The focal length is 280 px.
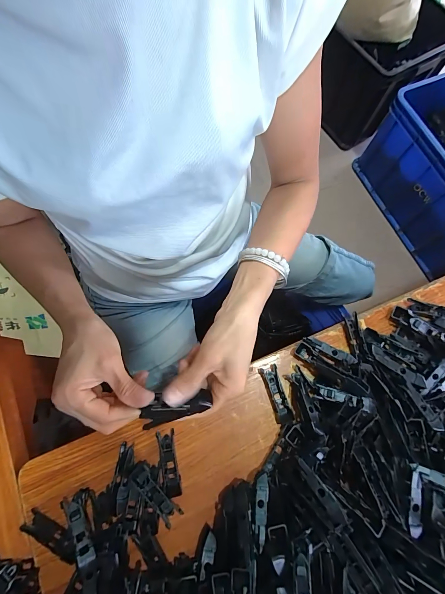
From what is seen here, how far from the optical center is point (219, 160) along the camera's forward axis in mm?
224

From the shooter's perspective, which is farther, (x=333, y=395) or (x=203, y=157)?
(x=333, y=395)

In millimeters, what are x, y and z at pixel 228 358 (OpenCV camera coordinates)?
(5, 55, 256)

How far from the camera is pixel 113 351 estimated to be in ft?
0.852

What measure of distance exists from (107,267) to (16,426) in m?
0.224

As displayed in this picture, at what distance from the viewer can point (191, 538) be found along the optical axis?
31.1cm

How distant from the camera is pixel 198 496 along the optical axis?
322 millimetres

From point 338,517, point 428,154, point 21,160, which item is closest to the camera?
point 21,160

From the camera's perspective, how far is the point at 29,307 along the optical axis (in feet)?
2.315

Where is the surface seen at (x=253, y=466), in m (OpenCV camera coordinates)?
(0.037, 0.199, 0.332)

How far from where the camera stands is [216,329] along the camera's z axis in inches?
10.44

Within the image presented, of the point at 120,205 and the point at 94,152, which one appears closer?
the point at 94,152

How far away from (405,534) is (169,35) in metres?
0.441

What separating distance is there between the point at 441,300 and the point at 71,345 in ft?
1.522

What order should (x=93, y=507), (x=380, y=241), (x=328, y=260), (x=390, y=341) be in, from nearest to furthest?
(x=93, y=507) < (x=390, y=341) < (x=328, y=260) < (x=380, y=241)

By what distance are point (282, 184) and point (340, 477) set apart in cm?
33.8

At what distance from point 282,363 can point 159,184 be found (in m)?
0.260

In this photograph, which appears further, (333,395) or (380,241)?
(380,241)

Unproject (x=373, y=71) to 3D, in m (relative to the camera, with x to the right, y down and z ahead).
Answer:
(0.490, -0.731, 0.919)

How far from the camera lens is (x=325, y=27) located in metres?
0.218

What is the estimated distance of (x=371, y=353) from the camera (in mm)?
359

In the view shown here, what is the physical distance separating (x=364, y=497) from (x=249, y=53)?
1.314 feet

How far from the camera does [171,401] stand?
9.60 inches
